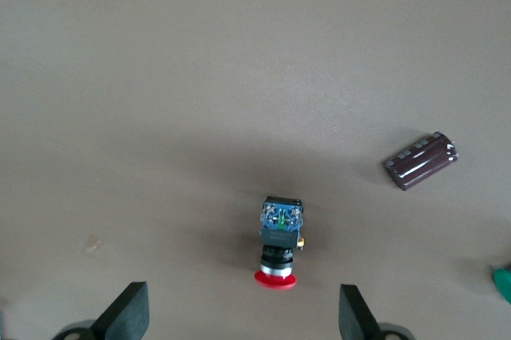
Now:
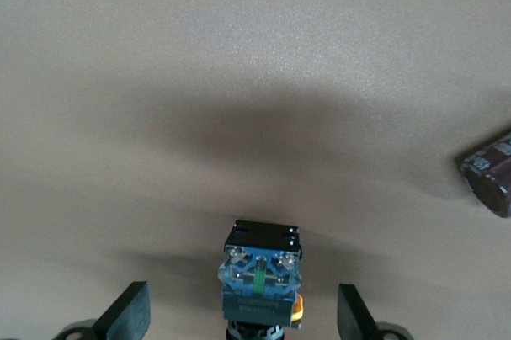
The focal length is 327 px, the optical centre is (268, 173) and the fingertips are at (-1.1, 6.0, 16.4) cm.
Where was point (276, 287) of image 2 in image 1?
[290, 225]
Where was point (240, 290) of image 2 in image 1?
[271, 227]
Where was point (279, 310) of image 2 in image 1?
[291, 238]
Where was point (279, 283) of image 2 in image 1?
[291, 223]
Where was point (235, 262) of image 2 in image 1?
[269, 212]
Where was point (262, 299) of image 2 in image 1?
[282, 232]
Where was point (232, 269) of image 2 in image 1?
[267, 216]
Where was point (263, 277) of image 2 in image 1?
[283, 220]
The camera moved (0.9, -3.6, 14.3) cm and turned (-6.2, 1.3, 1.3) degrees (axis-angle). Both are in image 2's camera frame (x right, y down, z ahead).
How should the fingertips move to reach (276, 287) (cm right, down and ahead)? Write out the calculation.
In image 1: (290, 225)
Lens distortion: small
Corrected for the turn = (290, 225) rotated by (6.2, -1.3, -1.3) degrees = (283, 189)
Shift in y = 189 - 287 = -98 px
Pixels from centre = 189 - 173 = 16 px
Depth = (focal length · move down - pixels from centre · move ahead) / shift = (327 · (-3.6) - 16 · 14.3) / (-98) = (-1177.2 - 228.8) / (-98) = -1406 / (-98) = 14.3 cm
Right of the camera = (x - centre x) · depth / focal length = (276 - 268) · 14.3 / 327 = 0.3 cm
Down from the camera = (y - centre y) · depth / focal length = (287 - 173) · 14.3 / 327 = 5.0 cm
From the fingertips = (right, down, depth) - fingertips = (0.3, 5.0, 14.3) - (-1.1, 6.0, 16.4) = (1.4, -1.0, -2.1) cm
Between the fingers? maybe
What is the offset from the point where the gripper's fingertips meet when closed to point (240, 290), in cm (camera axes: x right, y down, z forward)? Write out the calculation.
In image 1: (271, 227)
Lens distortion: small
Corrected for the turn = (271, 227) rotated by (6.2, -1.3, -1.3) degrees = (264, 191)
Shift in y = 191 - 290 = -99 px
Pixels from centre = 191 - 173 = 18 px
Depth = (focal length · move down - pixels from centre · move ahead) / shift = (327 · (-3.6) - 18 · 14.3) / (-99) = (-1177.2 - 257.4) / (-99) = -1434.6 / (-99) = 14.5 cm
Right of the camera = (x - centre x) · depth / focal length = (240 - 268) · 14.5 / 327 = -1.2 cm
Down from the camera = (y - centre y) · depth / focal length = (290 - 173) · 14.5 / 327 = 5.2 cm
From the fingertips = (right, down, depth) - fingertips = (-1.2, 5.2, 14.5) - (-1.1, 6.0, 16.4) = (-0.1, -0.8, -1.9) cm
Between the fingers? yes
